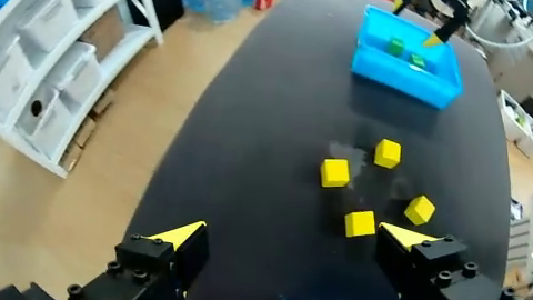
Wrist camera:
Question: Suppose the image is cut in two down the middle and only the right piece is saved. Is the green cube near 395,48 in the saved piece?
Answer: yes

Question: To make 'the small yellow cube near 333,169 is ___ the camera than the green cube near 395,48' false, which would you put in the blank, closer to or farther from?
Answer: farther from

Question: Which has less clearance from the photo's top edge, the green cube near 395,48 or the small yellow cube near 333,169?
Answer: the green cube

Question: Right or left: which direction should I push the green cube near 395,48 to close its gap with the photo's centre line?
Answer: left

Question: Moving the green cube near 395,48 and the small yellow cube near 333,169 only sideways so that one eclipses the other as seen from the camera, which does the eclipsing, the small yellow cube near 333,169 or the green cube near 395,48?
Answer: the small yellow cube

